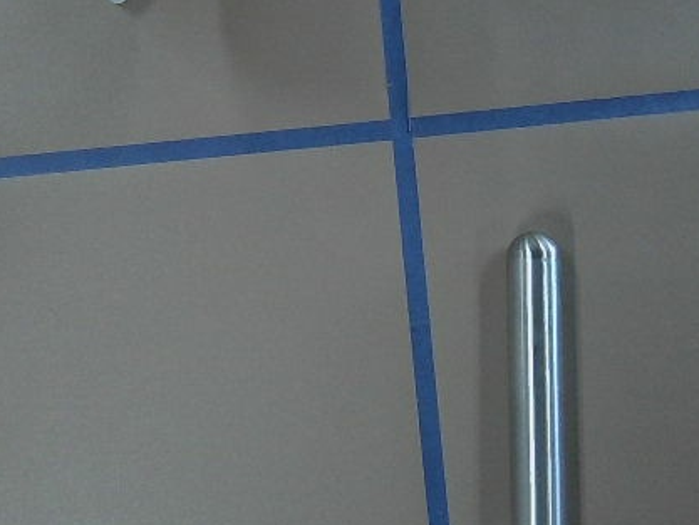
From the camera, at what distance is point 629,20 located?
0.366 m

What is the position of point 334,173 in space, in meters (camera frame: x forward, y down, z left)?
(0.370, -0.042, 0.007)

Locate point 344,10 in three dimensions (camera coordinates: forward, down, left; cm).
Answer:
(36.6, -11.9, 0.2)

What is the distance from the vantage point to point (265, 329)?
0.373m

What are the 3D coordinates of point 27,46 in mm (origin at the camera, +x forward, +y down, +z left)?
(366, -103, 153)

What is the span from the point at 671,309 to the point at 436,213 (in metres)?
0.120

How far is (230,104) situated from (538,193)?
6.00 inches

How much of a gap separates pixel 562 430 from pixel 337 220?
14.3 cm

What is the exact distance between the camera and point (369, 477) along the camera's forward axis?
1.236 ft

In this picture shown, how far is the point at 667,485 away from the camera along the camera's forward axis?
1.237ft

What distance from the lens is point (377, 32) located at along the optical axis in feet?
1.201

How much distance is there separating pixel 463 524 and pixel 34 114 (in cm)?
28.3

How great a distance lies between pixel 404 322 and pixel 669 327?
4.96 inches

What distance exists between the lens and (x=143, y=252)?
0.371 meters

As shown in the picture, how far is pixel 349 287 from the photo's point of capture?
0.372m

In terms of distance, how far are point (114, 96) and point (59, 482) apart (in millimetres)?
187

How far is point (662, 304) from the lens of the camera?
14.67 inches

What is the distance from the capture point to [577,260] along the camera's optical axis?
0.372 metres
